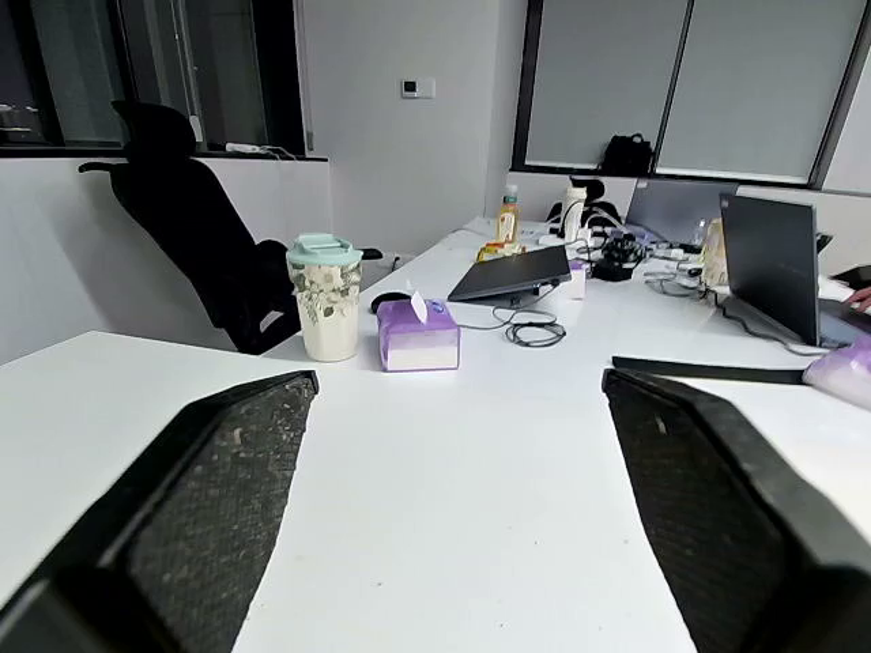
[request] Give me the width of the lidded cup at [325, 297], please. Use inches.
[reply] 2.8 inches
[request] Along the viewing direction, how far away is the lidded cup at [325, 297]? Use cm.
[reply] 49.4 centimetres
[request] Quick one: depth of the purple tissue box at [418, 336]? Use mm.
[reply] 514 millimetres
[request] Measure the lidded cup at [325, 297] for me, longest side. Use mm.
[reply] 159 millimetres
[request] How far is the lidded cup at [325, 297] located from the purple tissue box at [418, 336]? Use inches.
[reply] 4.8 inches
